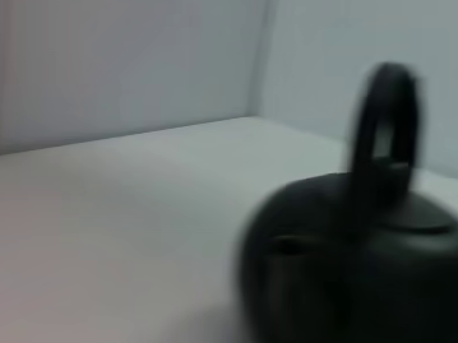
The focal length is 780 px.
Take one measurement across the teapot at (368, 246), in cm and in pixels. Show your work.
Real size ≈ 10.8 cm
Edge pixels: (239, 299), (451, 213)
Size in the image = √((451 − 239)² + (299 − 213)²) = 229 px
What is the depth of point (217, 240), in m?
0.513
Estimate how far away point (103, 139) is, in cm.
68.4
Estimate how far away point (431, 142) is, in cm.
88.0
